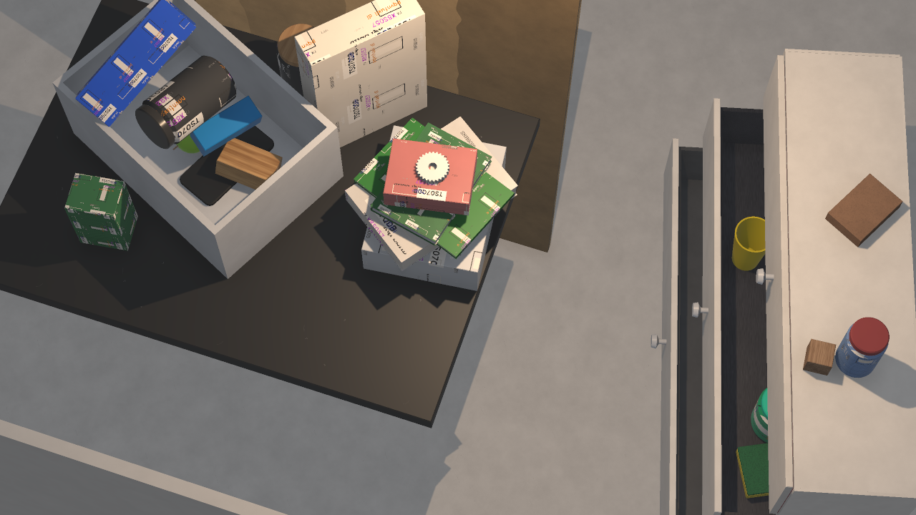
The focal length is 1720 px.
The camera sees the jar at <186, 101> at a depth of 2.70 m.
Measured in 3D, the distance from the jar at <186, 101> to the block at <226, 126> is 0.10 m.
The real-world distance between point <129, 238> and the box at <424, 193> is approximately 0.51 m.
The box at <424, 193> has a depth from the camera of 2.64 m.
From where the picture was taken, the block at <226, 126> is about 2.78 m away.
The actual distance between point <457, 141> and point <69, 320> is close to 1.33 m.
